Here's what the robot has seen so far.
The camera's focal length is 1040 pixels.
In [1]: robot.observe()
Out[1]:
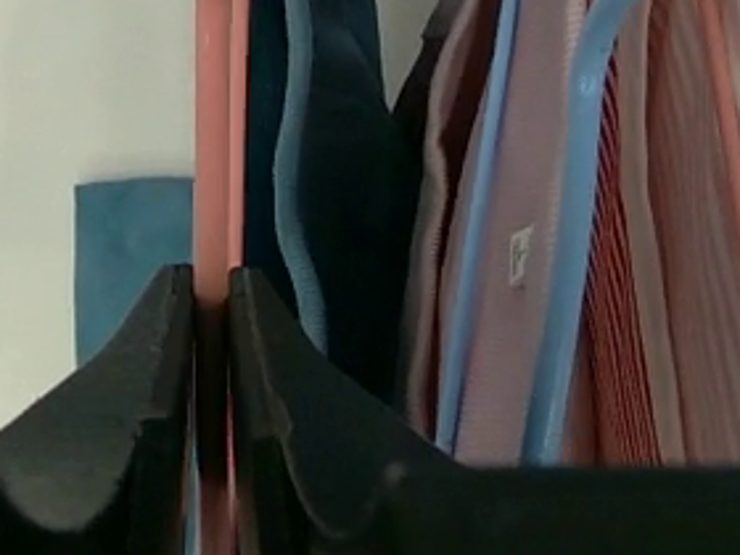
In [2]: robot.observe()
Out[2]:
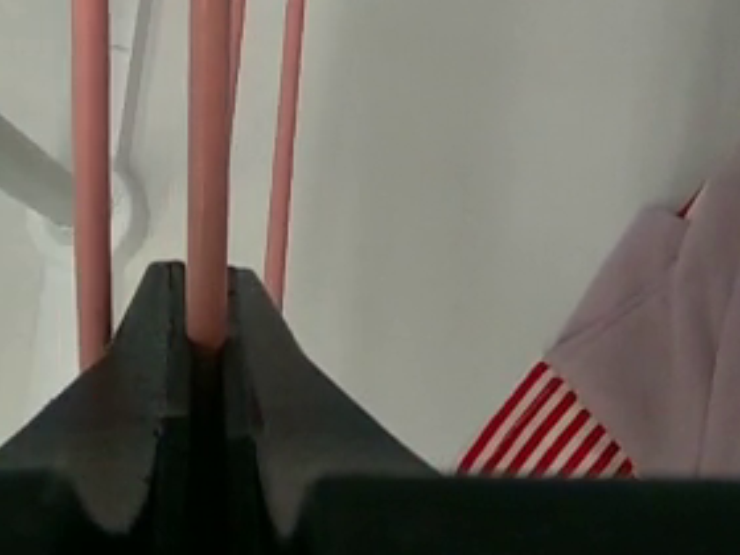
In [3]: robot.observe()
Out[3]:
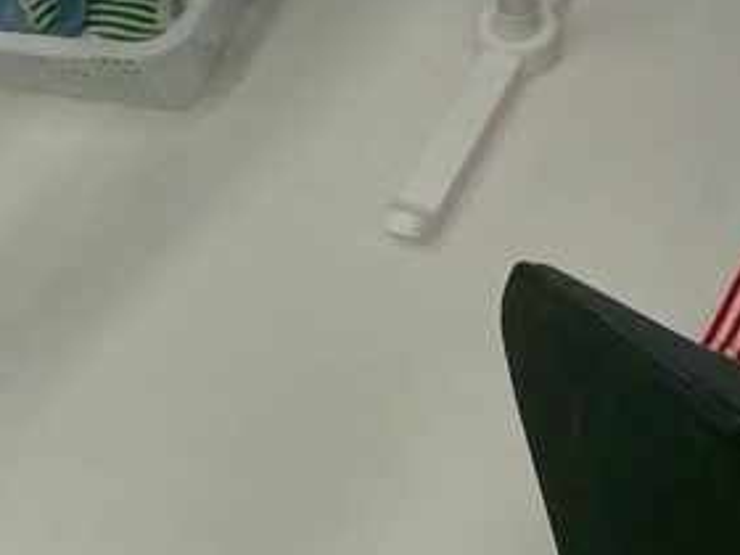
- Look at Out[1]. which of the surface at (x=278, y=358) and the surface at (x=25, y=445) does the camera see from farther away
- The more distant is the surface at (x=278, y=358).
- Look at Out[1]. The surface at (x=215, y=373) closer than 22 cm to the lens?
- yes
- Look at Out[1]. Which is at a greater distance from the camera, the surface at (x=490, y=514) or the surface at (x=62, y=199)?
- The surface at (x=62, y=199) is further away.
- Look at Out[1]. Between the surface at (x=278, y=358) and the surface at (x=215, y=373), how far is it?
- Approximately 2.2 cm.
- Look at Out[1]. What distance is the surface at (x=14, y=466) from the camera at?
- It's about 7.8 cm away.
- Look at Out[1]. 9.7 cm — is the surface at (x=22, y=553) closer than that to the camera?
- yes
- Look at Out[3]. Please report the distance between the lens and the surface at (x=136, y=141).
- That's 76.0 cm.
